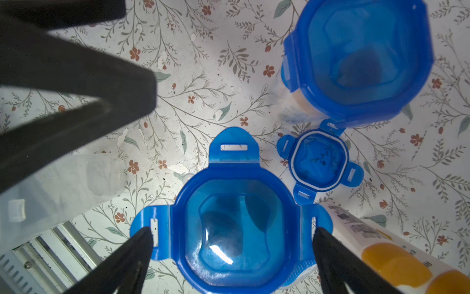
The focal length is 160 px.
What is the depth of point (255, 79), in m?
0.250
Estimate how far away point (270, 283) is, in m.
0.105
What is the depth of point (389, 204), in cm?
24.6
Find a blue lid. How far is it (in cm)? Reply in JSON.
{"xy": [315, 153], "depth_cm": 24.6}
